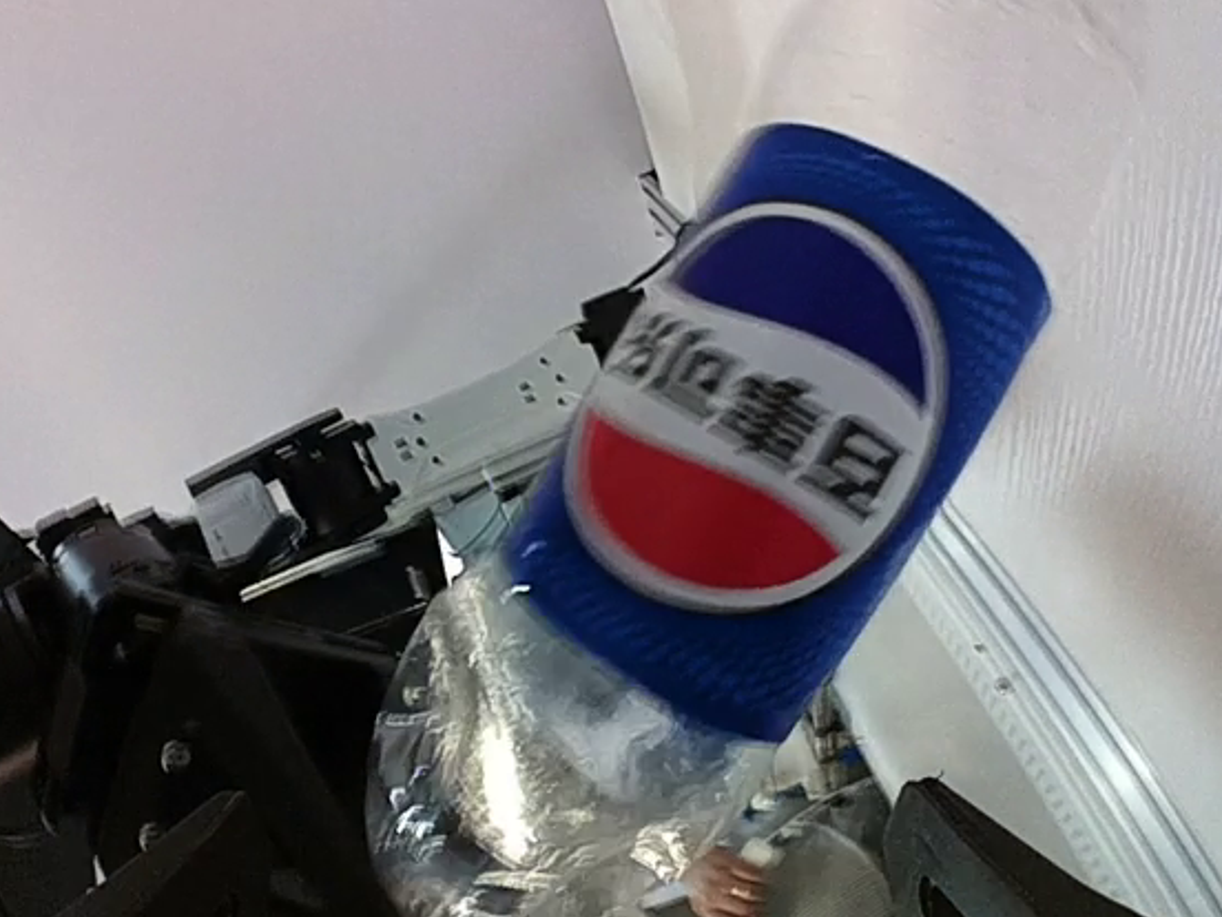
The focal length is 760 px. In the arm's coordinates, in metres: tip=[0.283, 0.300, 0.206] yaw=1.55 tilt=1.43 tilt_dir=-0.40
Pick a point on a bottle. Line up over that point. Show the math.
Bottle: at (601, 687)
Where the gripper would land: (621, 827)
Gap right in the picture ~ -0.019 m
Gap up in the picture ~ -0.003 m
Picture right, in the arm's axes = (cos(yaw), sin(yaw)) = (cos(1.55), sin(1.55)) = (0.021, 1.000)
Picture up, in the arm's axes = (-sin(yaw), cos(yaw)) = (-1.000, 0.021)
Move = gap right * picture right + gap up * picture up = -0.019 * (0.021, 1.000) + (-0.003) * (-1.000, 0.021) = (0.003, -0.019) m
Target = tip + move = (0.283, 0.300) + (0.003, -0.019) = (0.286, 0.281) m
Length of the move = sqrt(0.003**2 + (-0.019)**2) = 0.019 m
Lined up before the move (within 0.02 m)? 0.019 < 0.02, so yes
